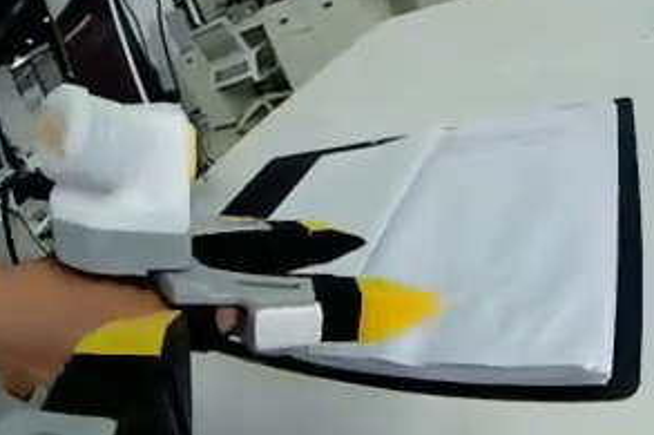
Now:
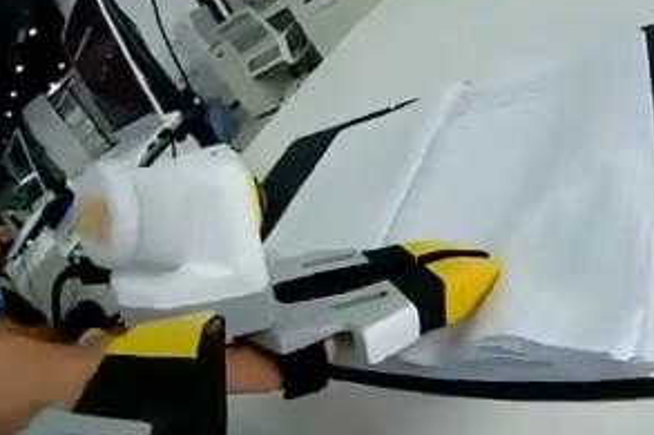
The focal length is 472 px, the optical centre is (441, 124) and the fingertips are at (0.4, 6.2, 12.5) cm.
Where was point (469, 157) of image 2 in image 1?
[448, 199]
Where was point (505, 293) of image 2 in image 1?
[478, 314]
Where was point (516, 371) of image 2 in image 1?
[483, 375]
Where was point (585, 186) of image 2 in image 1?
[553, 234]
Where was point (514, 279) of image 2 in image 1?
[487, 305]
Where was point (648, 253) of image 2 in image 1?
[605, 292]
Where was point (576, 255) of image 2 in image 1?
[543, 289]
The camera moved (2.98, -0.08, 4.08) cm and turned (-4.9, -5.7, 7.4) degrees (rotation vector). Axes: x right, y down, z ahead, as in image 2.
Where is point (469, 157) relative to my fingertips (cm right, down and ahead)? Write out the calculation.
In image 1: (448, 199)
Lens distortion: small
With the camera's turn undone = (448, 199) rotated by (4.9, 5.7, -7.4) degrees = (502, 154)
Shift in x = 502 - 469 = 33 px
Pixels from centre = 502 - 441 = 61 px
Depth = (focal length × move right - pixels from centre × move ahead) / shift = (472 × 2.98 - 61 × 4.08) / 33 = (1406.56 - 248.88) / 33 = 1157.68 / 33 = 35.1 cm
Right of the camera = (x - centre x) × depth / focal length = (469 - 441) × 35.1 / 472 = 2.1 cm
Down from the camera = (y - centre y) × depth / focal length = (157 - 124) × 35.1 / 472 = 2.5 cm
From the fingertips = (right, down, depth) - fingertips = (2.1, 2.5, 35.1) - (0.4, 6.2, 12.5) = (1.7, -3.7, 22.6) cm
Between the fingers? no
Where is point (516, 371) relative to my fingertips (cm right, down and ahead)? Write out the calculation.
In image 1: (483, 375)
Lens distortion: too large to triangulate
Estimated depth ≈ 19.3 cm
Right of the camera ≈ 3.5 cm
Down from the camera ≈ 11.3 cm
From the fingertips = (right, down, depth) - fingertips = (3.5, 11.3, 19.3) - (0.4, 6.2, 12.5) = (3.1, 5.1, 6.8) cm
Between the fingers? no
